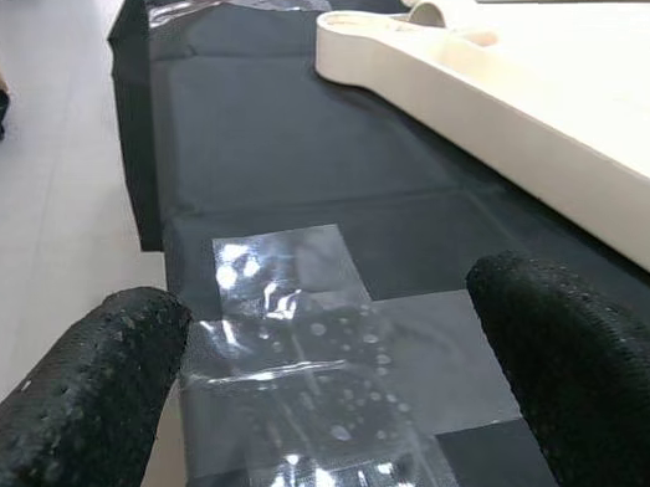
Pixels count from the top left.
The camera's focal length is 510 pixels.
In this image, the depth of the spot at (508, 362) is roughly 0.091 m.
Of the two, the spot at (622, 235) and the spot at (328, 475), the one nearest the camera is the spot at (328, 475).
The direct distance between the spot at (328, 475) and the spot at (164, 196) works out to 0.172 m.
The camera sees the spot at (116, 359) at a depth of 0.072 m.
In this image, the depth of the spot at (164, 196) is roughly 0.269 m.
